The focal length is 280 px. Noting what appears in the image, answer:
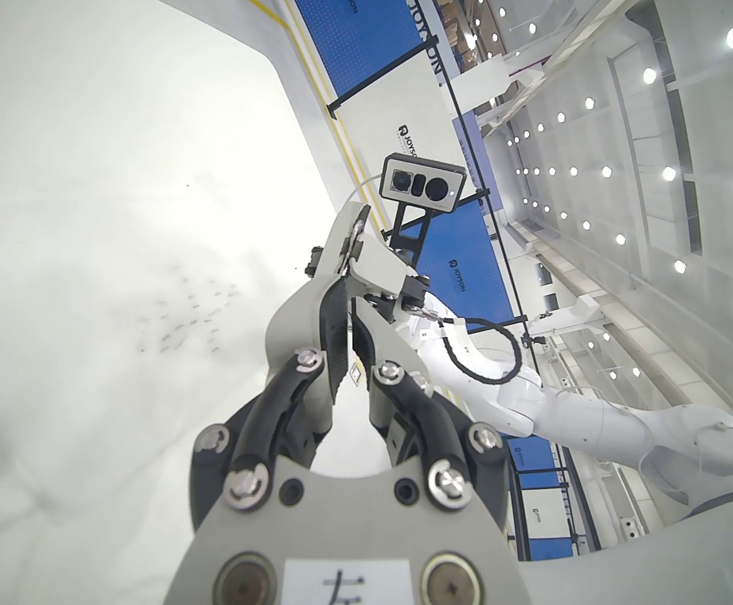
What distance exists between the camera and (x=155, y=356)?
0.220m

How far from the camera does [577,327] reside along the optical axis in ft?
17.268

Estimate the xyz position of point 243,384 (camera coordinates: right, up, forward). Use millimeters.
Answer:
(-121, -87, 290)

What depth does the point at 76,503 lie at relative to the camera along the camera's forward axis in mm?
155

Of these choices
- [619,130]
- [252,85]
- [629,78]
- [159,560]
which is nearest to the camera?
[159,560]

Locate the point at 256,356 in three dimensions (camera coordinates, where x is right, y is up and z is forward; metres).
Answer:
(-0.116, -0.063, 0.317)

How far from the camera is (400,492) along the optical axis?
2.44 inches

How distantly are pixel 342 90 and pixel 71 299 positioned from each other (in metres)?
3.139

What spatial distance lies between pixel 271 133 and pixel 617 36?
18.206 ft

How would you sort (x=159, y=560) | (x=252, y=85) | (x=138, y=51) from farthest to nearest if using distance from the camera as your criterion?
(x=252, y=85) > (x=138, y=51) > (x=159, y=560)

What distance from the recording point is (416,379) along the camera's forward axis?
0.091m

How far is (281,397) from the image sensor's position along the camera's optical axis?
0.080m

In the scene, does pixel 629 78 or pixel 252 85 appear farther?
pixel 629 78

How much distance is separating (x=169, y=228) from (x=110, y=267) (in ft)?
0.228

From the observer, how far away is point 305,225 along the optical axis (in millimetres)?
488

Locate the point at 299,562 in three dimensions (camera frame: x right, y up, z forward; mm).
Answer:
(-11, -50, 50)

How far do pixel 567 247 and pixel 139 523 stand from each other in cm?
749.5

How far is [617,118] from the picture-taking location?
3.723 metres

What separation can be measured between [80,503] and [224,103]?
18.18 inches

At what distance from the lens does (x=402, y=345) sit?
0.348 ft

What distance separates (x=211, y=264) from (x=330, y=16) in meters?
3.214

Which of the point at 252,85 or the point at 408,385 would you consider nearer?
the point at 408,385

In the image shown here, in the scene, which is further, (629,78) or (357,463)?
(629,78)
